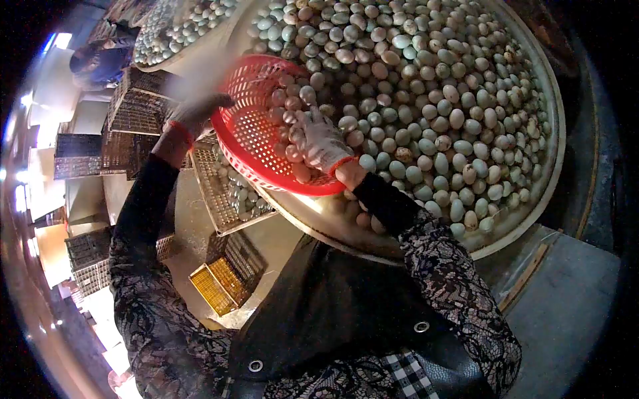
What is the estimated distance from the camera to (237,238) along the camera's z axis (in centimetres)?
146.1

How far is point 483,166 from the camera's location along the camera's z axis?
0.36 metres

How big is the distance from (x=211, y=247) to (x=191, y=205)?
1.315ft

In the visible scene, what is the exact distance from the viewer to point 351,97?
465mm

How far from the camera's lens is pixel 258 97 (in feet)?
1.61

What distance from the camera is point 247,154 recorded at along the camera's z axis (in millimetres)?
431

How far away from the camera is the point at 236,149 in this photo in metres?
0.42

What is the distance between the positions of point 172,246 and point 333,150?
192.7 cm

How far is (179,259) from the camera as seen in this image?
1614 mm

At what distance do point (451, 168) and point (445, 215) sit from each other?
12.1 centimetres

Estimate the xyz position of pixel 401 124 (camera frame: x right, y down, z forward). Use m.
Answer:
(0.218, -0.204, 0.457)

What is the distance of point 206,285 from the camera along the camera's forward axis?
1.44 m

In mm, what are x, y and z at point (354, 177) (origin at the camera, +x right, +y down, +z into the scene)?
(69, -48, 356)

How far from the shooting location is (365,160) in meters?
0.45

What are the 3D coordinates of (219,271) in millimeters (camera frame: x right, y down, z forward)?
(-761, 530, 1426)

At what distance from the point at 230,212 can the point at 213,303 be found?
3.514 ft
